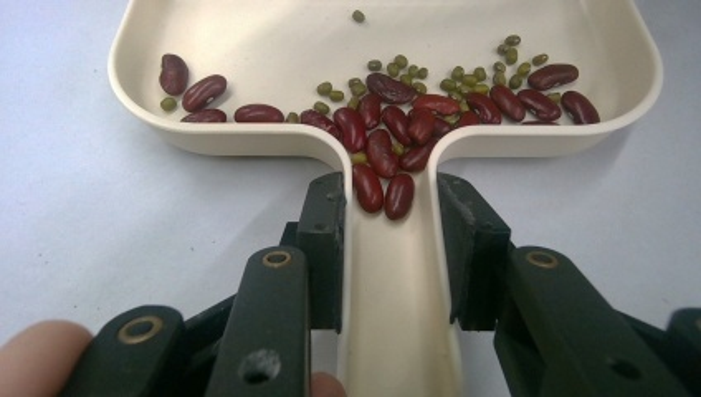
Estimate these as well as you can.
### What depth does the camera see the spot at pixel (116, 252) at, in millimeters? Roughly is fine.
110

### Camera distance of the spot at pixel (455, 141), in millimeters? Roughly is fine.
93

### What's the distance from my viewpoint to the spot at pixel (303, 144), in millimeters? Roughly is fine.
99

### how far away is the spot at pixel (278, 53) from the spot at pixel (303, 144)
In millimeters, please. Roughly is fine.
55

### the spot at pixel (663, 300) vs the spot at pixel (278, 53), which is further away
spot at pixel (278, 53)

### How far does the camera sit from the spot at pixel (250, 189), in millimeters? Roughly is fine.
119

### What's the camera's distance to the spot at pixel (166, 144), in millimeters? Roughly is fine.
124

